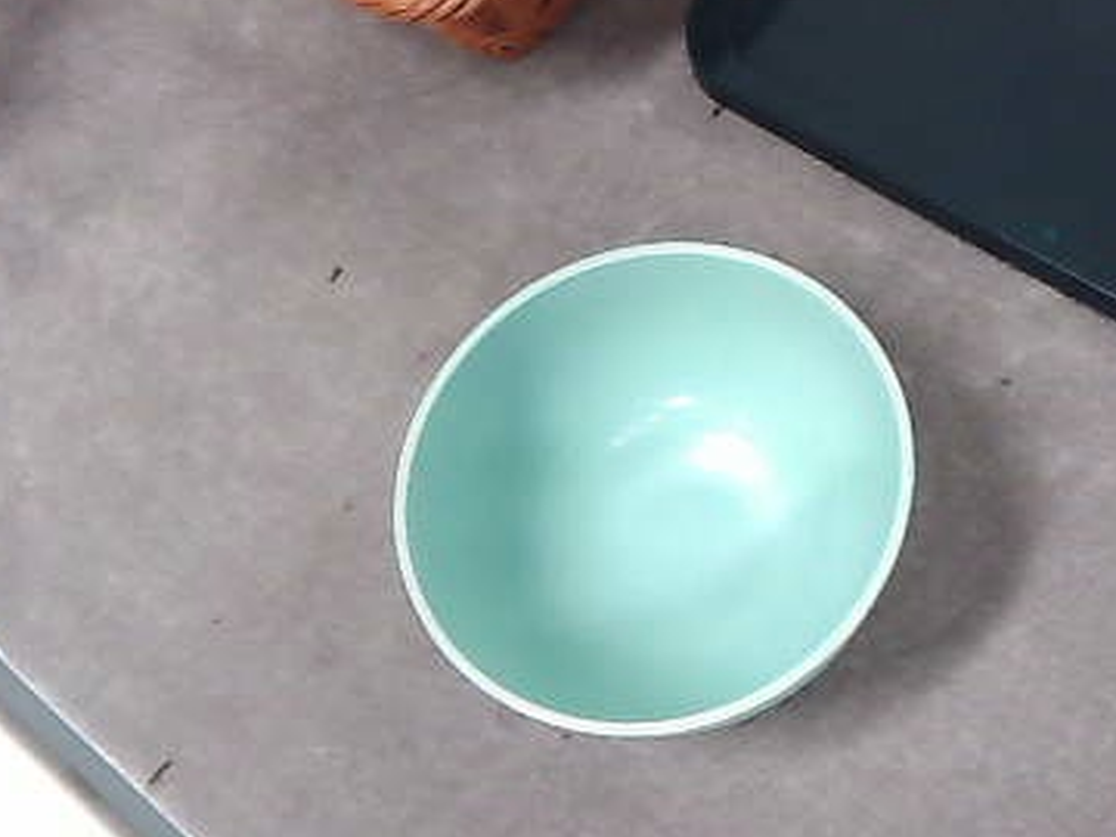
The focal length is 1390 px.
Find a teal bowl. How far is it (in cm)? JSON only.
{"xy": [658, 485], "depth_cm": 37.0}
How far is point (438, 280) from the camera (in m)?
0.417
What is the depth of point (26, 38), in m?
0.497
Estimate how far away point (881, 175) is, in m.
0.378
